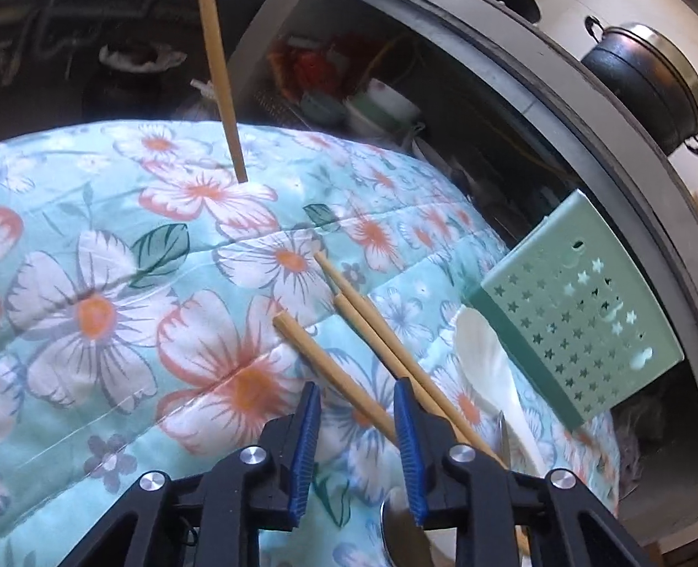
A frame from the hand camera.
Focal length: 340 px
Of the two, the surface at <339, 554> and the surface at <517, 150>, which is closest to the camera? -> the surface at <339, 554>
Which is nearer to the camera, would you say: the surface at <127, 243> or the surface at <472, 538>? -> the surface at <472, 538>
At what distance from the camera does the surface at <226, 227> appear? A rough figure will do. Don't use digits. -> fifteen centimetres
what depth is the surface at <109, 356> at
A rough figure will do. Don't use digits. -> nine centimetres
